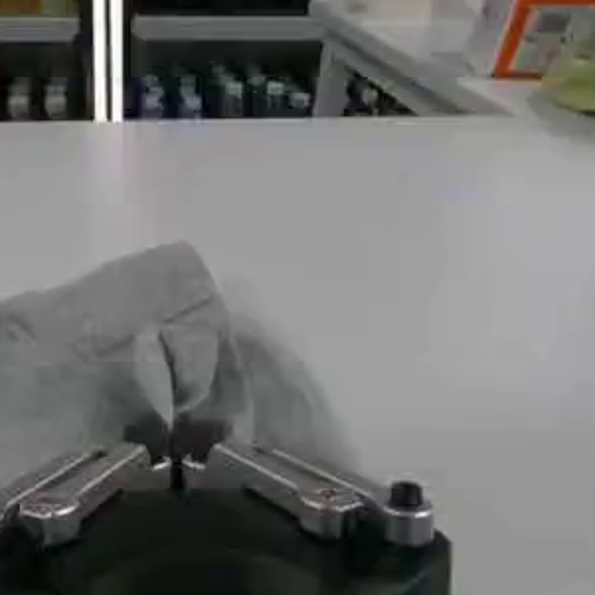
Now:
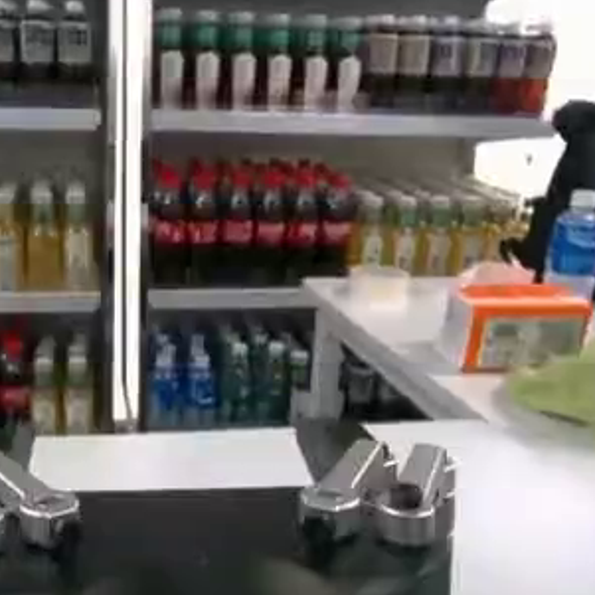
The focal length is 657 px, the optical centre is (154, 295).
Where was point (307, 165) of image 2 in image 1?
out of view
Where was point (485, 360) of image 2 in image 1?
[521, 63]
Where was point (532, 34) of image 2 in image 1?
out of view
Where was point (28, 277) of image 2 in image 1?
out of view
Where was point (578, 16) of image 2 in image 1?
out of view
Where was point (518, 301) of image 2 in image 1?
out of view
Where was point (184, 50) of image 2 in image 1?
out of view
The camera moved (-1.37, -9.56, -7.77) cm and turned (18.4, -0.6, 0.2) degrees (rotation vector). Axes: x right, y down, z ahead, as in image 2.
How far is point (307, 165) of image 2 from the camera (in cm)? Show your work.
In image 1: out of view, so can't triangulate
Estimated depth ≈ 157.0 cm
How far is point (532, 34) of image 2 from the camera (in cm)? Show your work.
In image 1: out of view, so can't triangulate
Estimated depth ≈ 135.1 cm
